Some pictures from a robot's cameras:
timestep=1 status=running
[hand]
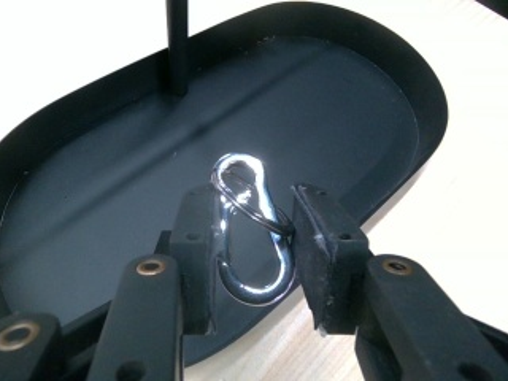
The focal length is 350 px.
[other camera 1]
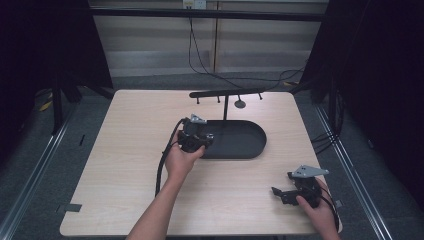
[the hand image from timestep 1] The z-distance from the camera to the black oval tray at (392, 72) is 27.9 cm.
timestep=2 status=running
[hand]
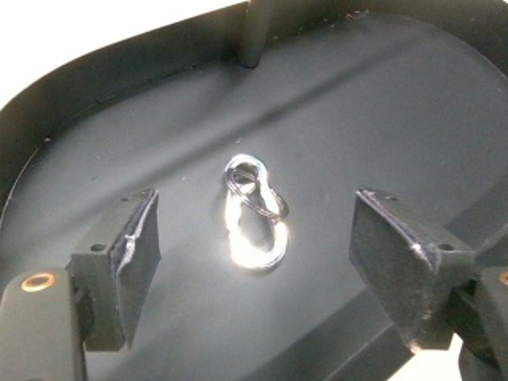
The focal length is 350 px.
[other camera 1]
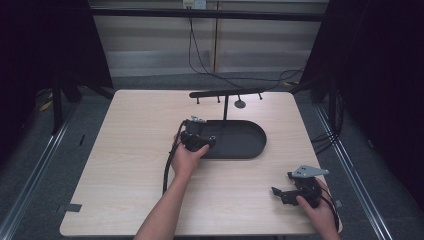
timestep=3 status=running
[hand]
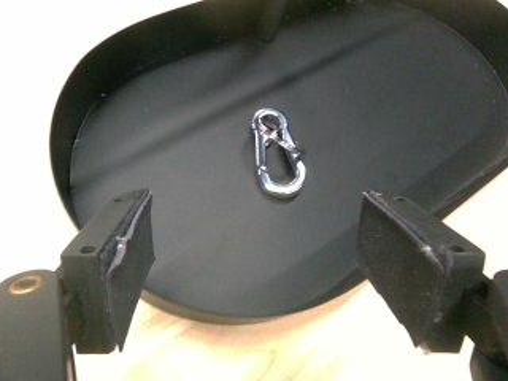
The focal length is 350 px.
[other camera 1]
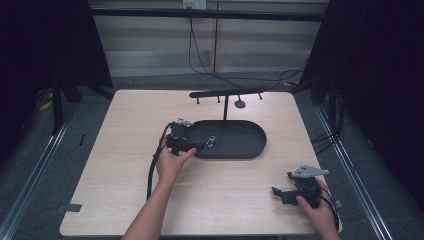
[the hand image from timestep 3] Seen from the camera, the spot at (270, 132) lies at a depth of 18.6 cm.
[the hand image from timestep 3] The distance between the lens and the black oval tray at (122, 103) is 17.3 cm.
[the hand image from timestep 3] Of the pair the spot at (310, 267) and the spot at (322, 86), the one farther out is the spot at (322, 86).
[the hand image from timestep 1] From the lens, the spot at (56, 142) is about 19.4 cm away.
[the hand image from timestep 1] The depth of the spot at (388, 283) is 6.8 cm.
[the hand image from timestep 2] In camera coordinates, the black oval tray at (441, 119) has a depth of 20.1 cm.
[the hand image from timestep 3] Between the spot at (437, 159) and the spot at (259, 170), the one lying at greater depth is the spot at (437, 159).
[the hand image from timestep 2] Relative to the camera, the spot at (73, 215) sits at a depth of 13.1 cm.
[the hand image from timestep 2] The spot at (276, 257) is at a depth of 14.2 cm.
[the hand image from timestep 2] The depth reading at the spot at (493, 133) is 20.5 cm.
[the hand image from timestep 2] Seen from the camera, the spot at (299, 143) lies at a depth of 17.1 cm.
